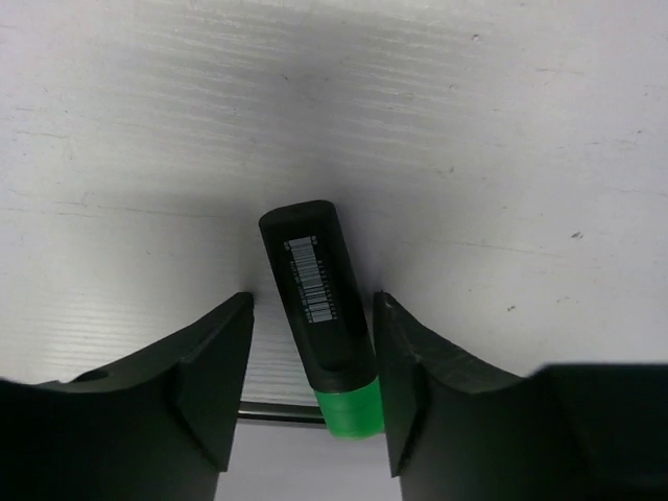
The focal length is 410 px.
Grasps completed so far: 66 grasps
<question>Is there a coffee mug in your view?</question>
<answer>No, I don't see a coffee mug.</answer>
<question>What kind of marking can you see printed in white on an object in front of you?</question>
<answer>There is a white barcode printed on it.</answer>
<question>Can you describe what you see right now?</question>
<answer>I see a black highlighter-like object with a green end and a printed barcode, lying on a pale, scuffed surface. My two dark gripper fingers are on either side of it. A thin dark strip runs across the lower part of the view behind them.</answer>
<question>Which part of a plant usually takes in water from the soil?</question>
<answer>The roots usually take in water from the soil.</answer>
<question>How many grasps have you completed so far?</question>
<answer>I have completed 66 grasps so far.</answer>
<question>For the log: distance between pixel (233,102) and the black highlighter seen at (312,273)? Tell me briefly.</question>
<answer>They're about 0.055 meters apart.</answer>
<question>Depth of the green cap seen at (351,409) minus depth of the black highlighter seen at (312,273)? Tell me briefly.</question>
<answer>Depth difference is 0.032 meters.</answer>
